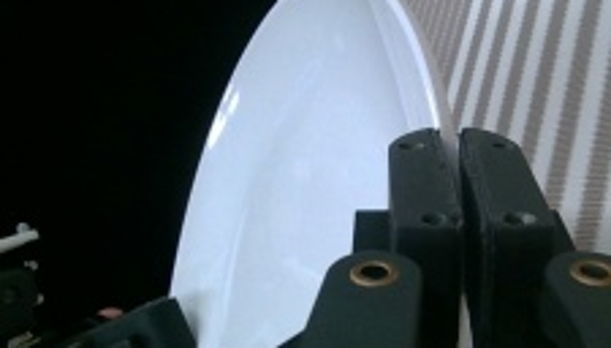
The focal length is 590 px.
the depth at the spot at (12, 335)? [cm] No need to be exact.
31 cm.
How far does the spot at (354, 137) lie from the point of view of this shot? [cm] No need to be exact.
18 cm.
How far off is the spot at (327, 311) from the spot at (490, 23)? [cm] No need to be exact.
31 cm.
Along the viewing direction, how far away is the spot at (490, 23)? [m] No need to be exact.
0.33 m.
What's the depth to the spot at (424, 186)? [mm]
85 mm.
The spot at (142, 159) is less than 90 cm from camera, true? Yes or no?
No.
